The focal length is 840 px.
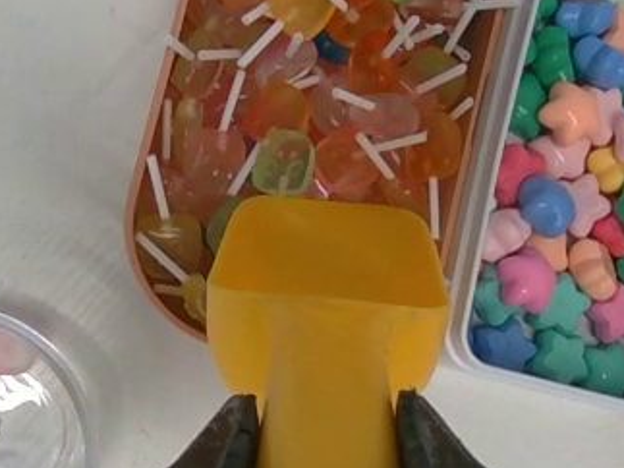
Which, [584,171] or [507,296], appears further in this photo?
[584,171]

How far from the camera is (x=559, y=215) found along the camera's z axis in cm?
29.7

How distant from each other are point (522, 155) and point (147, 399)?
15.9 centimetres

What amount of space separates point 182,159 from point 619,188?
0.16 m

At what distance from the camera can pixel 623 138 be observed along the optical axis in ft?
1.01

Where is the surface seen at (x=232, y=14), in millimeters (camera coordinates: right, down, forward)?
(-24, -67, 266)

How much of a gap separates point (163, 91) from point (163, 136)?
1.4cm

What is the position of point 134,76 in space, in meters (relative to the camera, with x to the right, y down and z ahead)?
(-0.061, -0.054, 0.297)

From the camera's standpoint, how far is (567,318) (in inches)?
12.08

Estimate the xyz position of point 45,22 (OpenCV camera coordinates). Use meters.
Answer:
(-0.090, -0.071, 0.292)

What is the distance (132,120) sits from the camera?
0.30 meters

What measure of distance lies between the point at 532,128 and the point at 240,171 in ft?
0.37

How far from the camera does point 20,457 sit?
0.28 m

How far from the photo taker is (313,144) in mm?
282

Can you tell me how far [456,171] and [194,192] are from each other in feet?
0.29

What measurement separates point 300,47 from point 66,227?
10.0 centimetres

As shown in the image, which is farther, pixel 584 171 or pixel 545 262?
pixel 584 171

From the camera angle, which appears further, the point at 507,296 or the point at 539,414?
the point at 539,414

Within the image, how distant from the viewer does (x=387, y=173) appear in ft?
0.92

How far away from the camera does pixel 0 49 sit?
28.9cm

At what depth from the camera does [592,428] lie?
324mm
